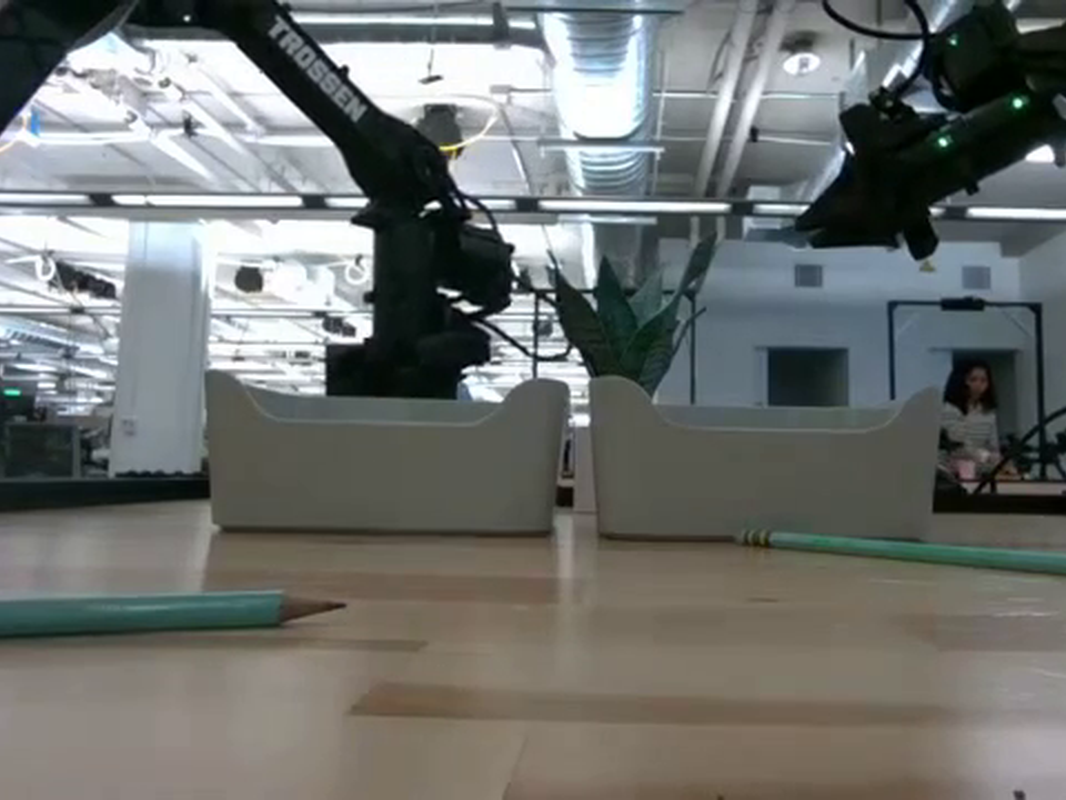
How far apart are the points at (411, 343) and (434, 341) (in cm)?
3.0
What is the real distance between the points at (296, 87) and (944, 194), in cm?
54.4
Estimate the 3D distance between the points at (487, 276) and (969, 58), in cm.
45.8
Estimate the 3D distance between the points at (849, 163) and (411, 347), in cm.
39.4
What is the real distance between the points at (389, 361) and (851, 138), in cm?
43.9
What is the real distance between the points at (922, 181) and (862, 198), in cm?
5.6
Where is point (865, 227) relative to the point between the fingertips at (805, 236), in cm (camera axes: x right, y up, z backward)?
5.4, 0.7, 0.5
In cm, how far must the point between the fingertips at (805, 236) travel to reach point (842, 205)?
6.0
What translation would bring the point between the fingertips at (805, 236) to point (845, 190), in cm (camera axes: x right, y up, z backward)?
2.2, 2.9, 4.9
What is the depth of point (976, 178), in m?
0.599
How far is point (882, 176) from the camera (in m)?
0.564
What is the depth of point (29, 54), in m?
0.450
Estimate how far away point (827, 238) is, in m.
0.684
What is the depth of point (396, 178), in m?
0.632
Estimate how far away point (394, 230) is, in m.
0.637
